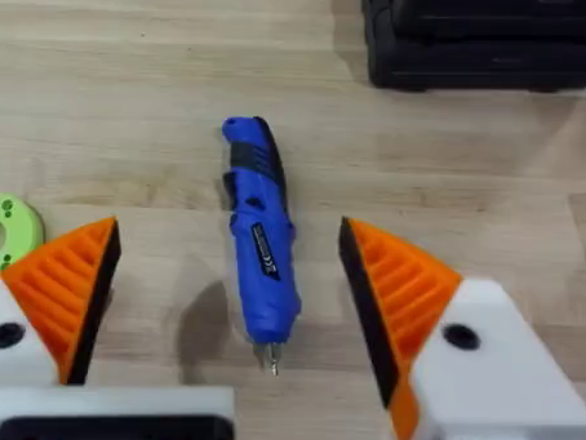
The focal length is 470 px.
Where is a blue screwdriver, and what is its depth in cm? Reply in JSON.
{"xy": [254, 178], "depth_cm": 41.1}
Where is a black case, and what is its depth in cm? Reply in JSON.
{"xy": [416, 63], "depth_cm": 43.8}
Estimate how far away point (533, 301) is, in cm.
41.4
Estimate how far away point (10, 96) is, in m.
0.480
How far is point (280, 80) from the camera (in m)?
0.485
